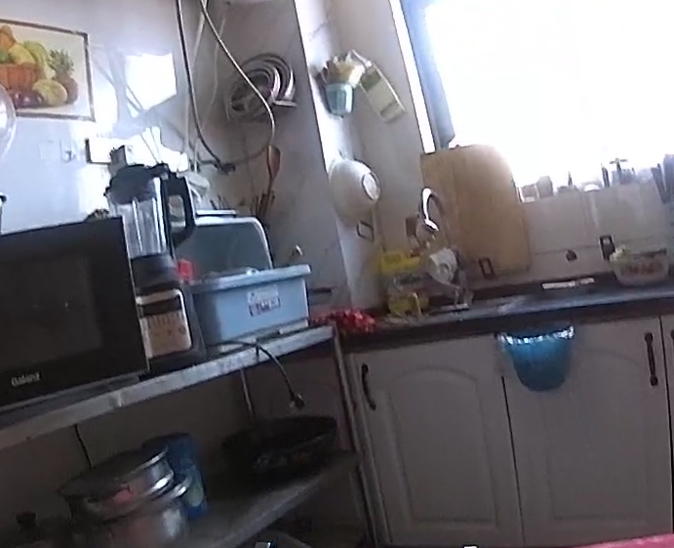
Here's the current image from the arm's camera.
depth of the spot at pixel [335, 90]
Give it in meters.
around 2.04 m

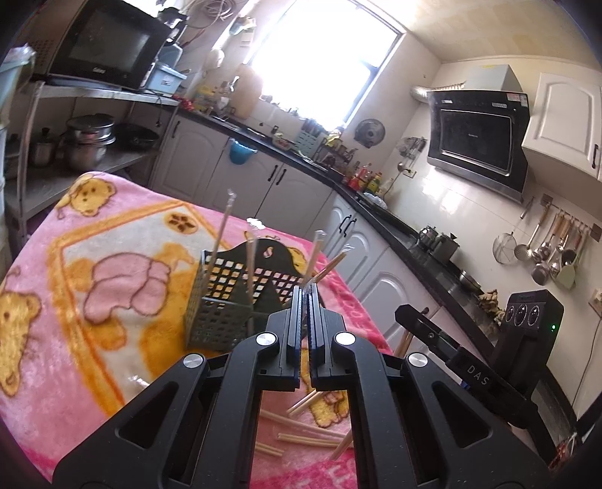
depth of the spot at pixel [484, 333]
Give it in meters.
around 0.43 m

